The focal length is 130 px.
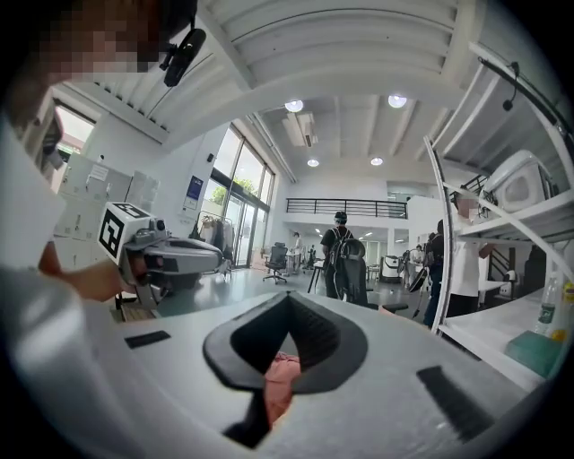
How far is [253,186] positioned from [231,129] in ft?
7.298

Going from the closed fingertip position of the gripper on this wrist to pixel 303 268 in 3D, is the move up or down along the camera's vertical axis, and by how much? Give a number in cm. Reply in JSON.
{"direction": "down", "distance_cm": 181.5}

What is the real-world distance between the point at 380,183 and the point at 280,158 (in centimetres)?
502.7

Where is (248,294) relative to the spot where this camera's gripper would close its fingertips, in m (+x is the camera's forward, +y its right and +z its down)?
(2.455, -0.802, 1.379)

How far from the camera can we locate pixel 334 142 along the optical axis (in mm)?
5558

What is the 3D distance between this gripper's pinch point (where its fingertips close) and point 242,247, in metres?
5.040

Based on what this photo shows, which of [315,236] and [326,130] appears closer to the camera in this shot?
[326,130]

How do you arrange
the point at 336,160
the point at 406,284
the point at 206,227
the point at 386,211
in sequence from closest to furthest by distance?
the point at 206,227 < the point at 406,284 < the point at 386,211 < the point at 336,160

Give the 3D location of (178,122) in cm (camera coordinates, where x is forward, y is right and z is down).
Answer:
(149.9, -175.9, -166.5)

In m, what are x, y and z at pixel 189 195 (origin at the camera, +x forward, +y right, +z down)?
(2.441, -2.062, -0.620)

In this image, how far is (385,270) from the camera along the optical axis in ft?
14.878

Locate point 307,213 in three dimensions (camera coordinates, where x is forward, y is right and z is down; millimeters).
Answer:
(6846, 981, -595)

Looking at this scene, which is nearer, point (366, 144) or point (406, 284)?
point (406, 284)

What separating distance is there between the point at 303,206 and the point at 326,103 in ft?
15.371

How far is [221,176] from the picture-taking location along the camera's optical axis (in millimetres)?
3546

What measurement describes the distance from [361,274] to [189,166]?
3399mm

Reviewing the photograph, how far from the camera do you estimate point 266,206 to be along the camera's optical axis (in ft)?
19.779

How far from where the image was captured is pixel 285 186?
7.010 meters

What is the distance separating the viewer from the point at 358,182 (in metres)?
6.158

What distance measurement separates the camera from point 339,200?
20.904ft

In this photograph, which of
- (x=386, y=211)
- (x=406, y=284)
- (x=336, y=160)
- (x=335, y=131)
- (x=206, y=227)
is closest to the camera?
(x=206, y=227)

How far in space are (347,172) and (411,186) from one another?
3591 mm

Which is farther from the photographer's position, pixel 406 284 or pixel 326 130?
pixel 326 130

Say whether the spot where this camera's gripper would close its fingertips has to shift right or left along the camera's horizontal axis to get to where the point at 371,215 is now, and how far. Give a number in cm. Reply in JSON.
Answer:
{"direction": "right", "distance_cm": 395.7}

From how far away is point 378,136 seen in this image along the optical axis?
15.786 feet

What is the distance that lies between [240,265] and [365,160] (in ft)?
25.260

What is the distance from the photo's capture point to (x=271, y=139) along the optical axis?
453.8 cm
